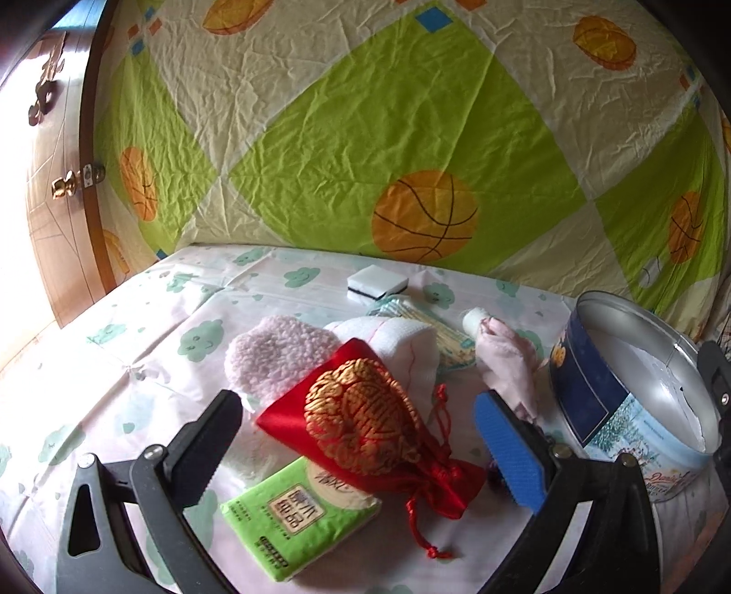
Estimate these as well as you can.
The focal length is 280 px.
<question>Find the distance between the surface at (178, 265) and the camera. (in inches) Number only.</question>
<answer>15.8</answer>
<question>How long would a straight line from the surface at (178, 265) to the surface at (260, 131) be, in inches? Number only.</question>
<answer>10.1</answer>
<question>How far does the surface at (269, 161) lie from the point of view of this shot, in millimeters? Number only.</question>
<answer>347</answer>
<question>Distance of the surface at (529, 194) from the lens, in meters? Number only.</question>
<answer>0.302</answer>
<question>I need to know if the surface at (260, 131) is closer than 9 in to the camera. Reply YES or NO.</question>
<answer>NO</answer>
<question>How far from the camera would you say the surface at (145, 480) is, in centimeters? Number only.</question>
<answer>4.9</answer>
